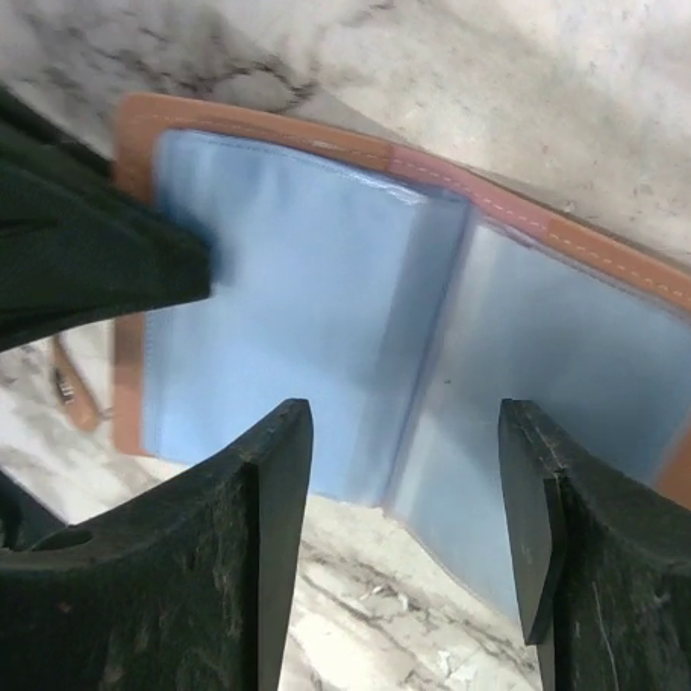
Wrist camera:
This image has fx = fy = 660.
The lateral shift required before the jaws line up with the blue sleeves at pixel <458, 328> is 0.012 meters right.
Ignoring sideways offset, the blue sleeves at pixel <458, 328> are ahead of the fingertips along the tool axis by 0.021 meters.
